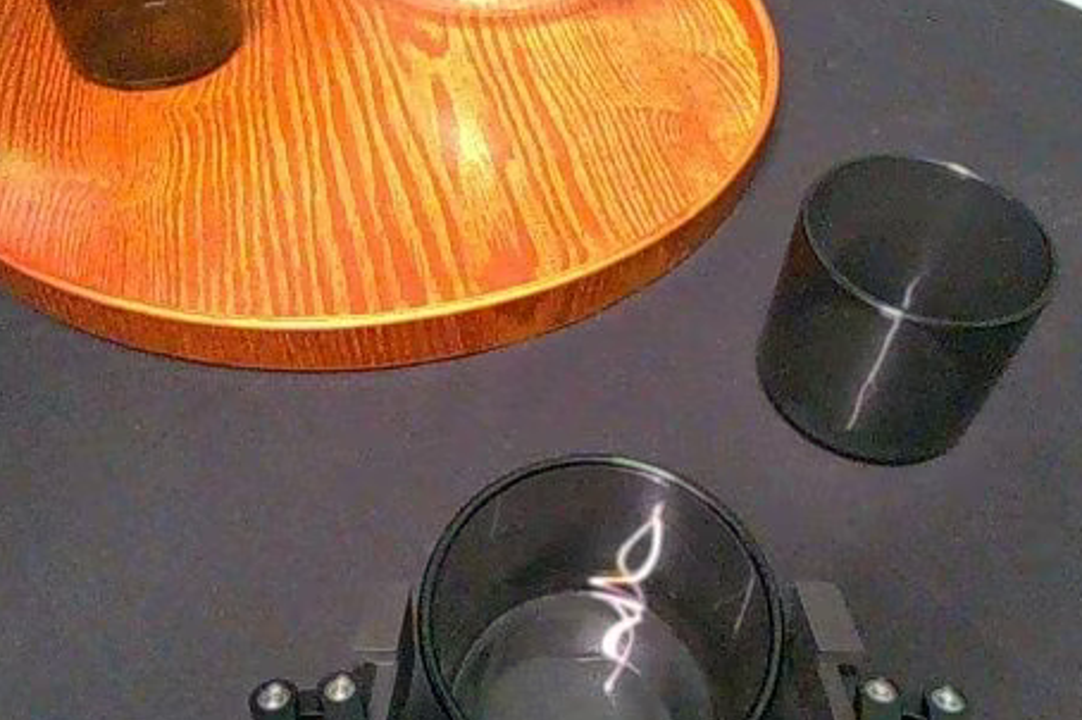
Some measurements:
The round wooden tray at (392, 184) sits 0.324 metres from the camera.
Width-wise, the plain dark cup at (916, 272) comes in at 0.061 metres.
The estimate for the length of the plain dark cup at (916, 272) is 0.087 metres.
